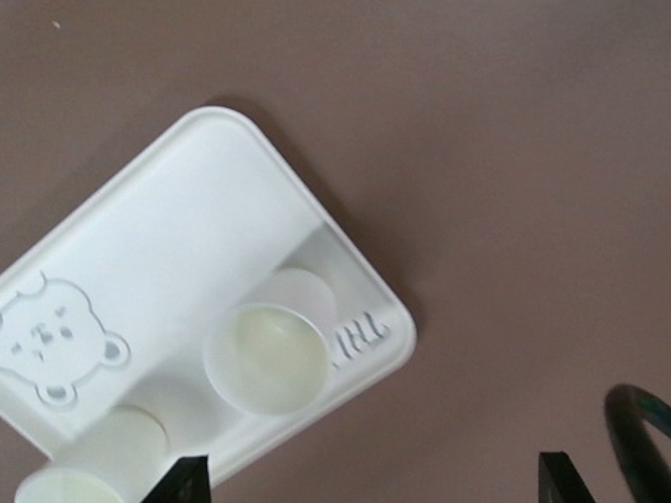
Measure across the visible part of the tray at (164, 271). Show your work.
True size: about 22.5 cm
Opposite edges: (57, 227), (250, 462)
Size in pixels = sqrt((250 - 57)^2 + (462 - 227)^2) = 304 px
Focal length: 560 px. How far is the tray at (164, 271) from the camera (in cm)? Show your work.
Distance = focal length * true size / size in pixels = 560 * 22.5 / 304 = 41.4 cm
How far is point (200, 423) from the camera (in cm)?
43.0
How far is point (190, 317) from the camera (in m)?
0.399
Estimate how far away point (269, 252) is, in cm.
38.1
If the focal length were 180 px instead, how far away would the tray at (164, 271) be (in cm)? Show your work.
Distance = focal length * true size / size in pixels = 180 * 22.5 / 304 = 13.3 cm
